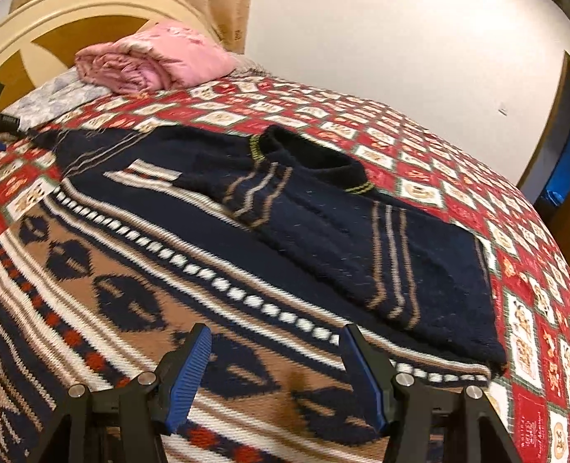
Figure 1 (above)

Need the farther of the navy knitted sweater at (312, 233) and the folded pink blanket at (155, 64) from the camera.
the folded pink blanket
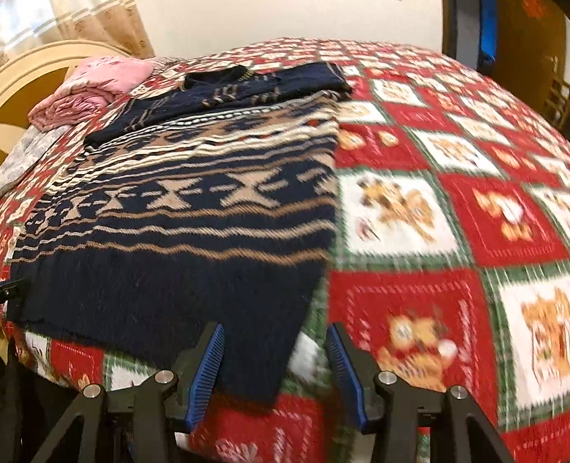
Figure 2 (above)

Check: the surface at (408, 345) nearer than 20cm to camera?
yes
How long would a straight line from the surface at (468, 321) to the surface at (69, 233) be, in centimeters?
35.4cm
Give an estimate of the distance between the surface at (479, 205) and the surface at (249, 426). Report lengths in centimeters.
21.8cm
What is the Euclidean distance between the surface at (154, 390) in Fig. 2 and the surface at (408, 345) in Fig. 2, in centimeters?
11.9cm
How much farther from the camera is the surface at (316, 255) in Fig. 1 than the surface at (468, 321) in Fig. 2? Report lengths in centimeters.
9.8cm
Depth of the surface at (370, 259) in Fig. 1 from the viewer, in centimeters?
22.0cm
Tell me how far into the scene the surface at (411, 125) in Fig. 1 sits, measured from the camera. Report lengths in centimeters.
97.4cm
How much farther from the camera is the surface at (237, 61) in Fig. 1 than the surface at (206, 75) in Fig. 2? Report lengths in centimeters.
58.5cm
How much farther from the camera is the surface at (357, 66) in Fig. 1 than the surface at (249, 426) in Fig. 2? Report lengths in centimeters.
146.4cm
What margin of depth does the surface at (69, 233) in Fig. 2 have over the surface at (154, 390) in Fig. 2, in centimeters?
14.2cm
